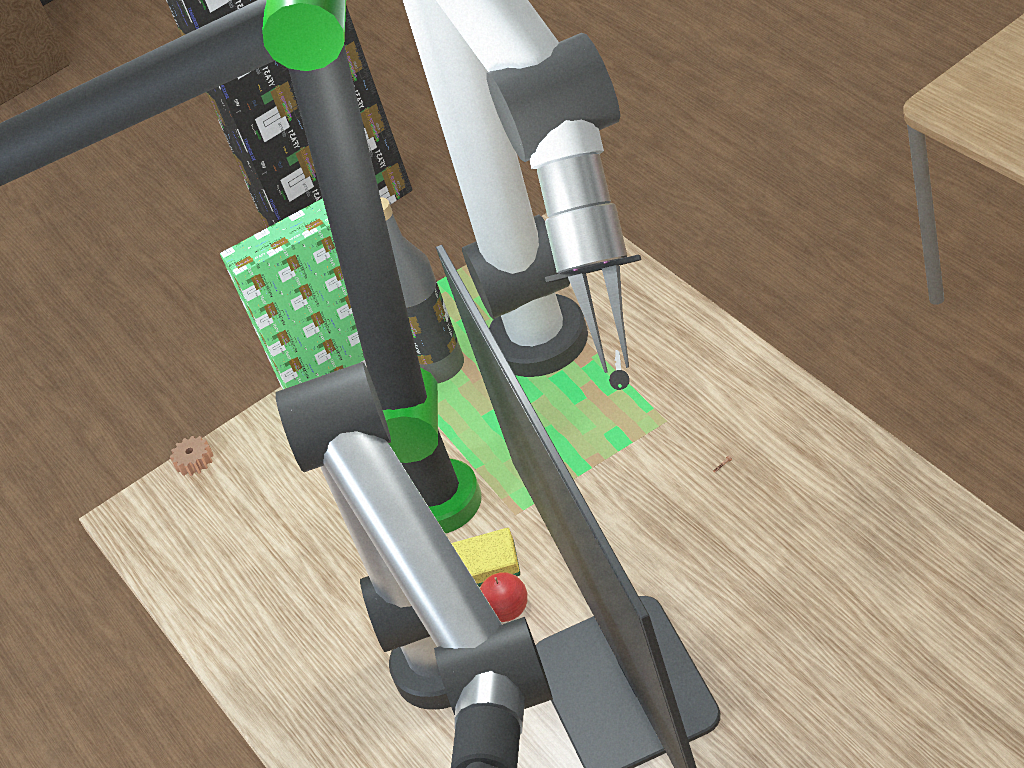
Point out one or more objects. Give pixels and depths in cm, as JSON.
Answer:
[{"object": "key", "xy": [618, 375], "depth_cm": 216.0}, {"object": "monitor", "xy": [581, 647], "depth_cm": 237.7}]

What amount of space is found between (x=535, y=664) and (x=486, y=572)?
1.538 feet

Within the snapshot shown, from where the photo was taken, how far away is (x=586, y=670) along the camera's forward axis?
235.2cm

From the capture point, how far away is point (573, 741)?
7.499 ft

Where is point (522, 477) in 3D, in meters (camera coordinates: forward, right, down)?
(2.413, 0.013, 0.114)

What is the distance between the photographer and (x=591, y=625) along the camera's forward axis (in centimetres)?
239.6

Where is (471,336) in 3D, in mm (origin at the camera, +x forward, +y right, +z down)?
(2255, -46, -54)

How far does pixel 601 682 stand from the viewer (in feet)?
7.658

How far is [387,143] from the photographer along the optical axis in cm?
421.3

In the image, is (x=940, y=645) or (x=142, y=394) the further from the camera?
(x=142, y=394)

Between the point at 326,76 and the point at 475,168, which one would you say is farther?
the point at 475,168

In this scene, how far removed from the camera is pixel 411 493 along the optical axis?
6.832 feet

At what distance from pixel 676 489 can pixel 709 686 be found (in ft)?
1.022

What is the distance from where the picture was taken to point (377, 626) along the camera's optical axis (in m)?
2.276

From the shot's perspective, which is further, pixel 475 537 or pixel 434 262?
pixel 434 262

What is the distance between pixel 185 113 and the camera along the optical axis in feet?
15.546

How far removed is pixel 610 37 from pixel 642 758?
2.598 meters

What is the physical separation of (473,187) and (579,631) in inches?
22.40
